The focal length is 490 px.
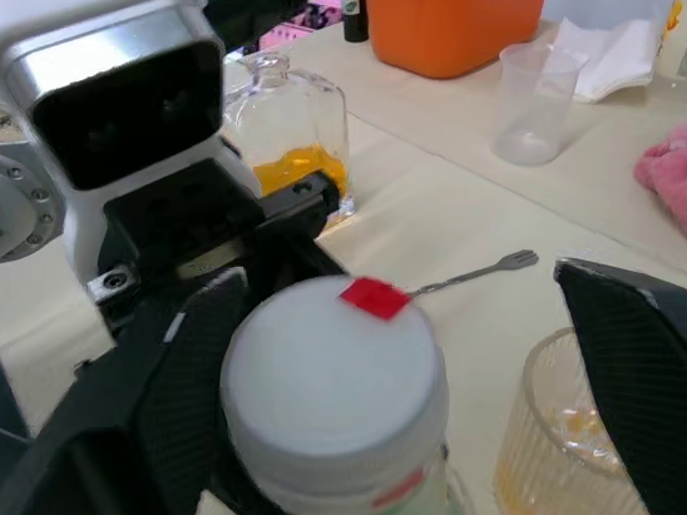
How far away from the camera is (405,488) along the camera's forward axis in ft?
0.267

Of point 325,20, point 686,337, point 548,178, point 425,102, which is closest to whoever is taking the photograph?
point 686,337

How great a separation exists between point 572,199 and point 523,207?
43mm

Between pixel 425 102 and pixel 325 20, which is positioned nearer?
pixel 425 102

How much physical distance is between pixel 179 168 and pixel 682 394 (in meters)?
0.125

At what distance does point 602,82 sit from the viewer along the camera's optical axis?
1.708ft

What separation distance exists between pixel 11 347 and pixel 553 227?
1.311ft

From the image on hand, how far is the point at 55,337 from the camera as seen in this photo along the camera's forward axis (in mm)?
339

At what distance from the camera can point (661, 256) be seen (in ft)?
1.160

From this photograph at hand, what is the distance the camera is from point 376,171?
463 mm

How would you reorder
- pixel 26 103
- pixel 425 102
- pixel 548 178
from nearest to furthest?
pixel 26 103 < pixel 548 178 < pixel 425 102

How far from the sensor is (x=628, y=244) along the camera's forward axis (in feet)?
1.194

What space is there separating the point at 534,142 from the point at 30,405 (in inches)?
17.12

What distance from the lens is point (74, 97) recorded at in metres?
0.090

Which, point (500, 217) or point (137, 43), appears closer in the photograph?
point (137, 43)

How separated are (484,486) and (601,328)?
19.6cm

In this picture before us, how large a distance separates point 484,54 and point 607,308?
592 mm

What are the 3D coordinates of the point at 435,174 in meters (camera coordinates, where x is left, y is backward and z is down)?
(-0.084, -0.452, -0.076)

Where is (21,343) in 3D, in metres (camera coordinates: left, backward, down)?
(0.216, -0.336, 0.058)

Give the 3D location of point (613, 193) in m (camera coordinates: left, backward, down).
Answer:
(-0.229, -0.412, -0.054)

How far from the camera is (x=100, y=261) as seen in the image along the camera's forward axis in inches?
5.70

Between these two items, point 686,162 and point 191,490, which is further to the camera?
point 686,162

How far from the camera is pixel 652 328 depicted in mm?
71
